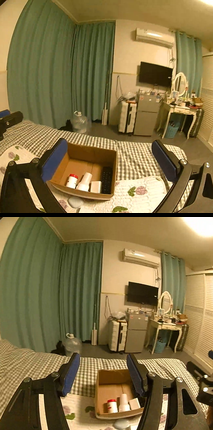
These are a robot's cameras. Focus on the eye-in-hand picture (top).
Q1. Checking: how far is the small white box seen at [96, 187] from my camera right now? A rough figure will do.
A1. 27 centimeters.

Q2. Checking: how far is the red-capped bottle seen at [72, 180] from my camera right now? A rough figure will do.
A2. 28 centimeters.

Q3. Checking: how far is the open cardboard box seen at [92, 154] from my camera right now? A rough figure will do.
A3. 38 centimeters.

